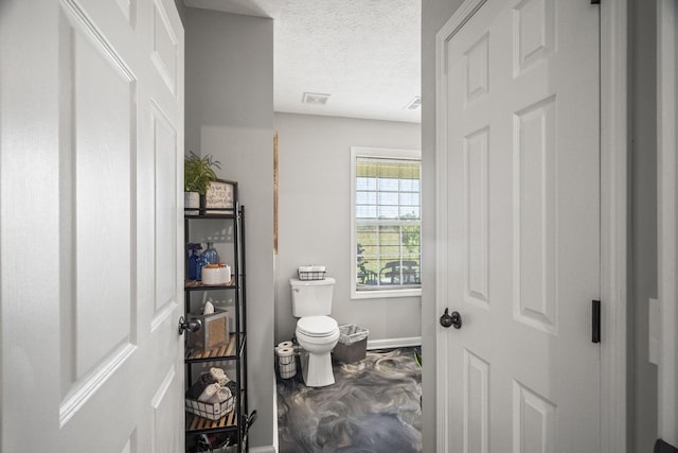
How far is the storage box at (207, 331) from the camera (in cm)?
175.0
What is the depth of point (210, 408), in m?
1.71
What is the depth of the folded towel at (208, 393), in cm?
169.6
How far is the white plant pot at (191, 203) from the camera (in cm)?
169.5
